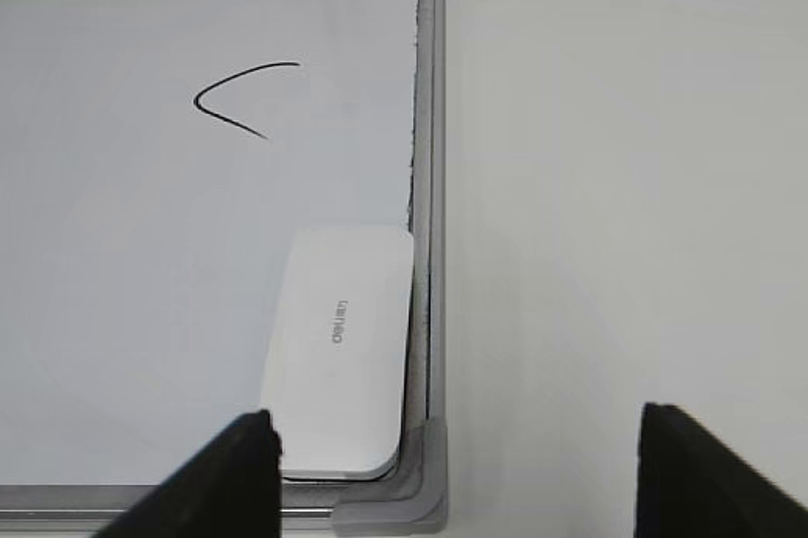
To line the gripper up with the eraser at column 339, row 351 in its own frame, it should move 5.0 centimeters to the left and 9.5 centimeters down.
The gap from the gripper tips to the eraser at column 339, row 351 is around 23.8 centimeters.
